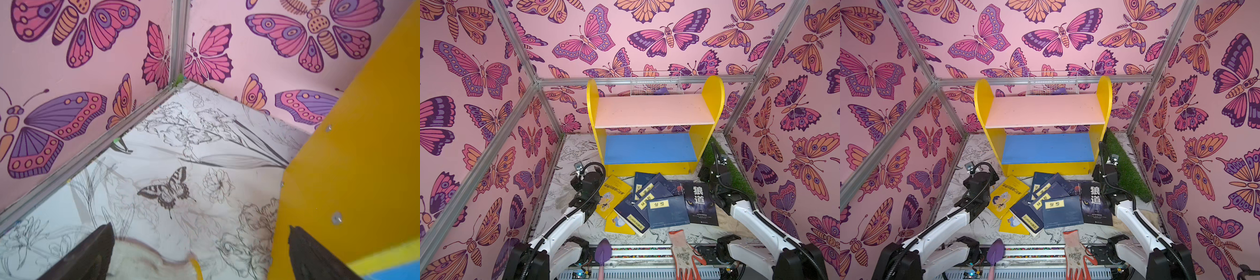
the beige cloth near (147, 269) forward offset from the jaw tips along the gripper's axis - 6 cm
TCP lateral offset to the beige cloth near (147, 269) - left 6 cm
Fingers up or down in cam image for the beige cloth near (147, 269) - down
